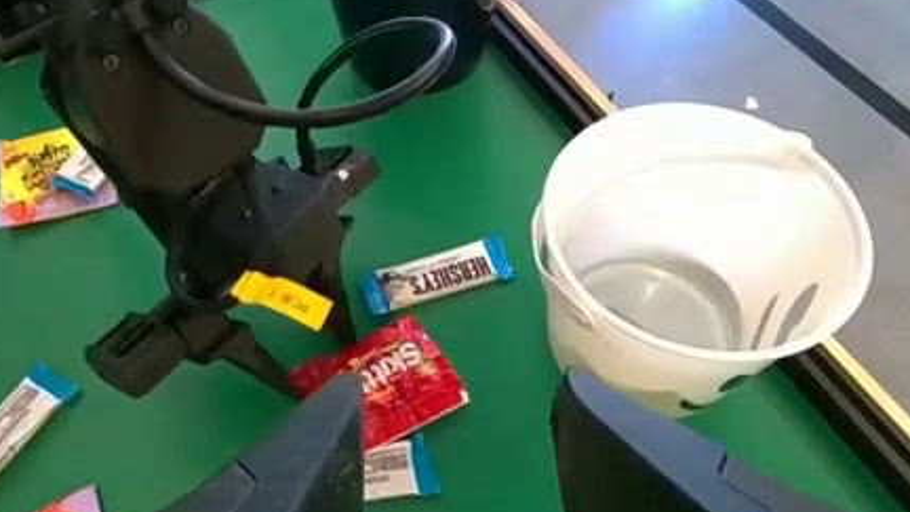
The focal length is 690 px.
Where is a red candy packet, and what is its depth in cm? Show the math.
Position in the image: (416, 390)
Edges: (358, 342), (404, 434)
Apparent size = √((404 - 358)² + (434 - 342)²) = 103 px
Real size ≈ 6.1 cm
Depth = focal length · real size / apparent size = 690 · 6.1 / 103 = 40.9 cm
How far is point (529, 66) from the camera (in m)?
0.521
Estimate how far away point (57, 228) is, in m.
0.470
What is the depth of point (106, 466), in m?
0.378
